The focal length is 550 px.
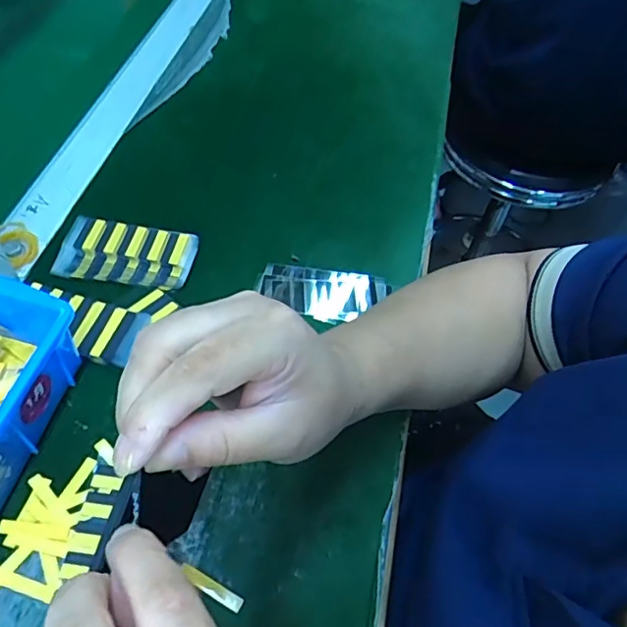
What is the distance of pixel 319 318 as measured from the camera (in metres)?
0.417

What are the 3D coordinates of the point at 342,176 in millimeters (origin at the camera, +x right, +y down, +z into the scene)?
(28, -132, 531)

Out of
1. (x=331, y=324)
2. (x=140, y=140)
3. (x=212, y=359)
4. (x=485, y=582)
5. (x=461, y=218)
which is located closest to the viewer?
(x=212, y=359)

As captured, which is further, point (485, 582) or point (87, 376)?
point (87, 376)

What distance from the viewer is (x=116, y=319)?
395 millimetres

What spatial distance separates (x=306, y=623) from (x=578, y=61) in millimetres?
849

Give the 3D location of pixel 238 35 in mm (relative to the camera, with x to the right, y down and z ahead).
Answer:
(-87, -321, 636)

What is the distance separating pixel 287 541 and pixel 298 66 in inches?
19.41

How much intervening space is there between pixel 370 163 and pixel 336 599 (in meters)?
0.391

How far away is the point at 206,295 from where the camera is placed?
41.7cm

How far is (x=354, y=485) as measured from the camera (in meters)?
0.342

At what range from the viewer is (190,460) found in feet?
0.649

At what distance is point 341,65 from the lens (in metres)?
0.618

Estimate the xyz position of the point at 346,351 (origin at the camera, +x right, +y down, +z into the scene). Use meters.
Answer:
(0.016, 0.018, 0.267)

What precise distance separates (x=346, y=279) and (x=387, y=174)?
0.523 feet

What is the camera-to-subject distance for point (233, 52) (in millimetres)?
627

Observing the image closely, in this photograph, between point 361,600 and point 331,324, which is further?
point 331,324

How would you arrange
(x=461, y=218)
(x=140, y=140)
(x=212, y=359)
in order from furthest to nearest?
(x=461, y=218)
(x=140, y=140)
(x=212, y=359)

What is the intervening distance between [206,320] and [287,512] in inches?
6.75

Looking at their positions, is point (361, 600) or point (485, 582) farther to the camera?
point (361, 600)

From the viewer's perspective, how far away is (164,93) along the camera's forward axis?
1.853ft

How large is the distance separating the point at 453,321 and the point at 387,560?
0.144 meters

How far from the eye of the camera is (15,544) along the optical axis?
308 mm
